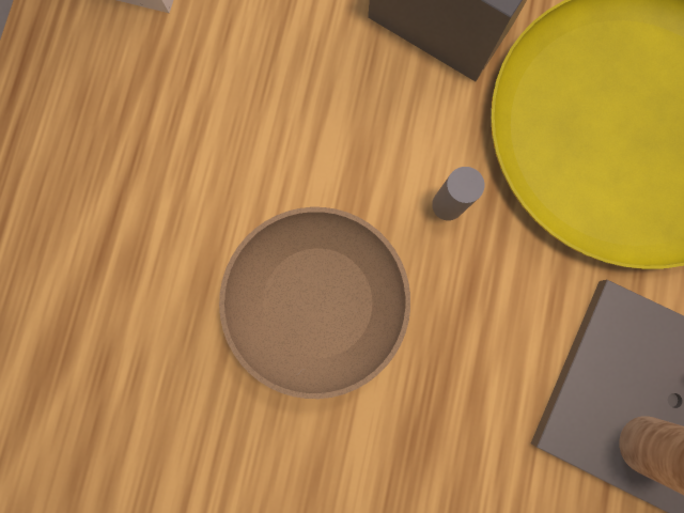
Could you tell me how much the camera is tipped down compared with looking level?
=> ~82°
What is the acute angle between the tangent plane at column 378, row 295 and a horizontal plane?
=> ~46°
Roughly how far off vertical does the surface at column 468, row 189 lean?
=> ~90°
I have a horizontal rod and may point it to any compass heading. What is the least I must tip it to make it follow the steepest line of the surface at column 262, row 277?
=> ~44°
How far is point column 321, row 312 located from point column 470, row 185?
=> ~11.5 centimeters
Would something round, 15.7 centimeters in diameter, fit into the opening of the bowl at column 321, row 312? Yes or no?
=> No
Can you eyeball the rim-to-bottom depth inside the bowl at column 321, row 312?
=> ~2.7 centimeters
